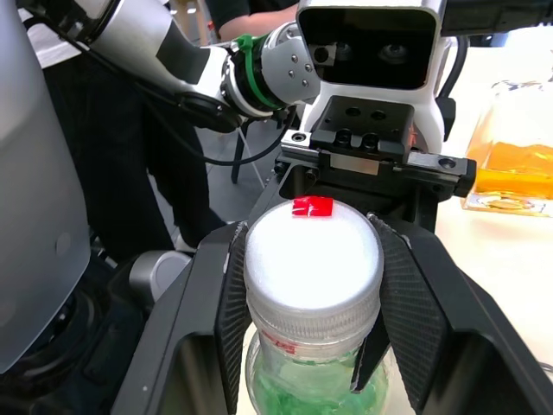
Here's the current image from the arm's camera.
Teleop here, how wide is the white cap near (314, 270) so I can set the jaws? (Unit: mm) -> 32
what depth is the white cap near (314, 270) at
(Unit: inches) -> 3
